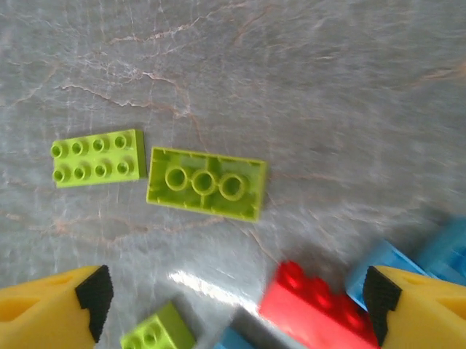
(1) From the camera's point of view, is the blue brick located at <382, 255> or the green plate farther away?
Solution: Comparing how far the green plate and the blue brick located at <382, 255> are from the camera, the farther is the green plate.
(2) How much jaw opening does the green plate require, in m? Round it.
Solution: The width across the green plate works out to 0.03 m.
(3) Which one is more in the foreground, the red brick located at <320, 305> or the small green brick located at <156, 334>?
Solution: Of the two, the red brick located at <320, 305> and the small green brick located at <156, 334>, the one nearest the camera is the red brick.
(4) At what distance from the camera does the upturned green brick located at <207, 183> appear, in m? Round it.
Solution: Measured from the camera, the upturned green brick located at <207, 183> is 0.16 m away.
